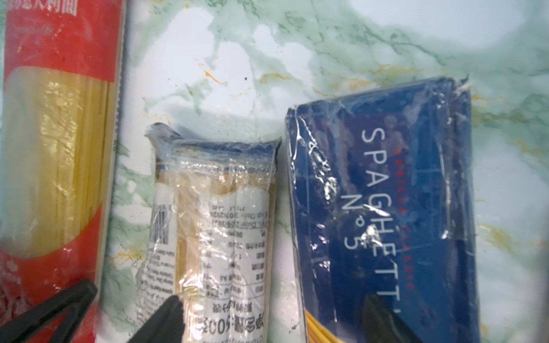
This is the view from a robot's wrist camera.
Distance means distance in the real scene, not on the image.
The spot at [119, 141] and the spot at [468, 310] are 215 mm apart.
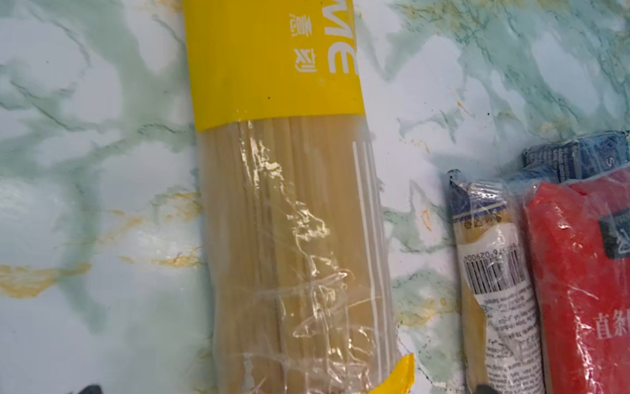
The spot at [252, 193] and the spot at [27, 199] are 81 mm apart.
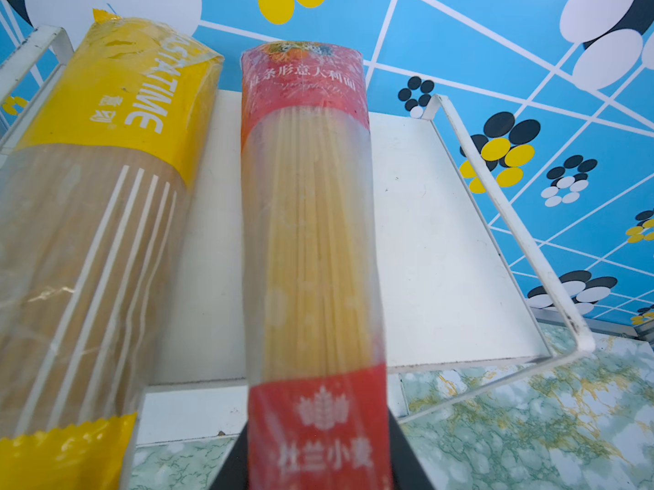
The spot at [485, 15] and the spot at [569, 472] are 591 mm apart.
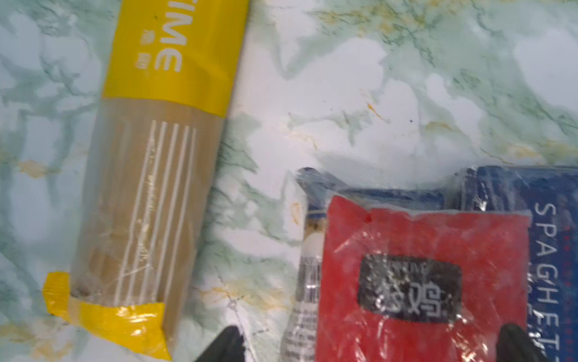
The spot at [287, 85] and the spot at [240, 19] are 50 mm apart.
